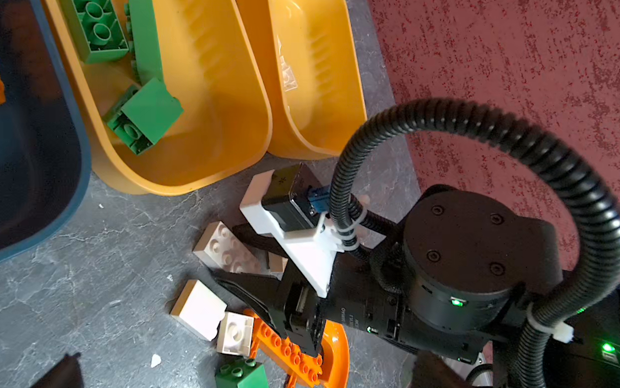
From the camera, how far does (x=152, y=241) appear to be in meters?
0.264

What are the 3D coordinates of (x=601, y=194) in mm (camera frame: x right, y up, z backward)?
(85, 0, -118)

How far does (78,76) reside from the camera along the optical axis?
176 mm

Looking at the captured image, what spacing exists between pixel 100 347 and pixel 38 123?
15.3 cm

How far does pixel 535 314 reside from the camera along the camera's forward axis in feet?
0.576

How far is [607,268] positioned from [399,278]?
124 millimetres

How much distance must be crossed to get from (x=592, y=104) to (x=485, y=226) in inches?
22.48

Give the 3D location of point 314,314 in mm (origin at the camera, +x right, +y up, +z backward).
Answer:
(1, -84, -259)

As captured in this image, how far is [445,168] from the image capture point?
0.759 metres

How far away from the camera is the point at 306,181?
216mm

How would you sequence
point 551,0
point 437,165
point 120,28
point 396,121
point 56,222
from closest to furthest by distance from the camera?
point 396,121 → point 56,222 → point 120,28 → point 551,0 → point 437,165

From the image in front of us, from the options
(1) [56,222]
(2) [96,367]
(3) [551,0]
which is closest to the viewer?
(1) [56,222]

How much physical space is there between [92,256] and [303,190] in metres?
0.162

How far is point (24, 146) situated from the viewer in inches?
7.66

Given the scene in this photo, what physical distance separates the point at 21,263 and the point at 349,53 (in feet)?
1.392

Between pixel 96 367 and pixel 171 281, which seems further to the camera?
pixel 171 281

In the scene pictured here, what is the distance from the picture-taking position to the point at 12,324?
182 millimetres

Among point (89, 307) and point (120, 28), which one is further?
point (120, 28)

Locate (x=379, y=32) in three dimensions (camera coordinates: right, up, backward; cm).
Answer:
(14.6, 33.4, -76.8)

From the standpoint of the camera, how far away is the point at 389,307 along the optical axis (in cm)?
25.3

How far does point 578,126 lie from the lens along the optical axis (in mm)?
641

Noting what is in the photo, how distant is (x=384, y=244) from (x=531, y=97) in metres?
0.571

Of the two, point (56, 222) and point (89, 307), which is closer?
point (56, 222)
